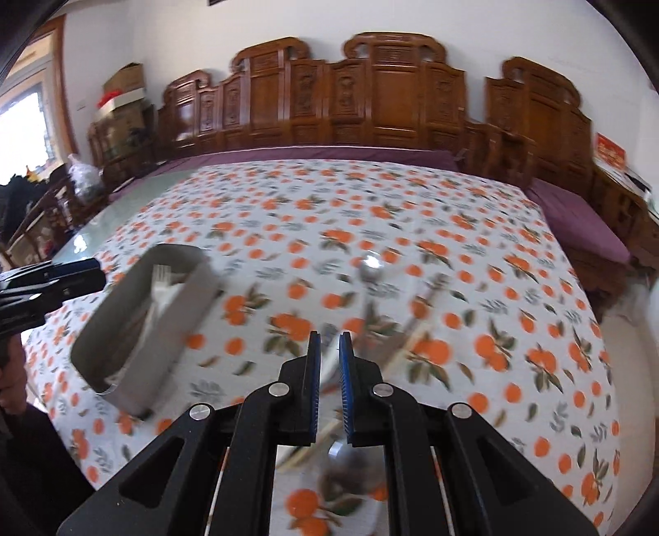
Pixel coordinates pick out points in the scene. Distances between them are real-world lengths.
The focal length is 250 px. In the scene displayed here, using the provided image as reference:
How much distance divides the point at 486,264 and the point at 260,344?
0.304m

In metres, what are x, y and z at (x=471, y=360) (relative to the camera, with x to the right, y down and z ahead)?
(0.138, 0.079, 0.207)

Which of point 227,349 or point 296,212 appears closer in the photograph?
point 227,349

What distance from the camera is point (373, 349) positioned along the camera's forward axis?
0.229 m

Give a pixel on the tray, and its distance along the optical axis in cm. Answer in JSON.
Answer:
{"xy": [124, 371], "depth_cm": 15.7}

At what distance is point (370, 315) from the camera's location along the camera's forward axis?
10.18 inches

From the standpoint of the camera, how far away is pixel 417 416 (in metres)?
0.065

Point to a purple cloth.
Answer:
(576, 214)

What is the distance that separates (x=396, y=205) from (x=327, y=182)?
0.172 m

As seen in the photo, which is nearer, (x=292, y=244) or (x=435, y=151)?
(x=292, y=244)

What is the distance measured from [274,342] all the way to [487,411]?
8.38 inches

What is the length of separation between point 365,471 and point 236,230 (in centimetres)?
38.6

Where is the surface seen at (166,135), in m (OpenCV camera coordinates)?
(-1.262, -1.114, 1.449)

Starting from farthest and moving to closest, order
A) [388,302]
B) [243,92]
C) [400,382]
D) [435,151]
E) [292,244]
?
[243,92] → [435,151] → [292,244] → [388,302] → [400,382]

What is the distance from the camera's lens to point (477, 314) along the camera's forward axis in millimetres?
245

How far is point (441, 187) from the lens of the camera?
0.481 meters

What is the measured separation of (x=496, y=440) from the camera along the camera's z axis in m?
0.048

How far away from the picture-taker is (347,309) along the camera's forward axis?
0.267 meters

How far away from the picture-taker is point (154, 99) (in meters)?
1.311
